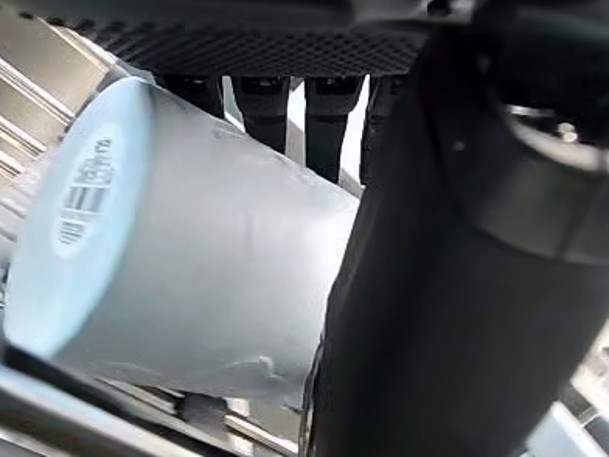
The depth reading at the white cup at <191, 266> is 83 millimetres.
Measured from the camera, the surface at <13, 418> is 75 millimetres away.
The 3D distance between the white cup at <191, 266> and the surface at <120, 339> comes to 18 millimetres.
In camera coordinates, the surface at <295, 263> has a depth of 92 millimetres.
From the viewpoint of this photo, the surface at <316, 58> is 78 millimetres away.
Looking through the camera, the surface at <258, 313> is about 89 millimetres away.
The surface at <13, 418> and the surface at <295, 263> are 53 millimetres apart.
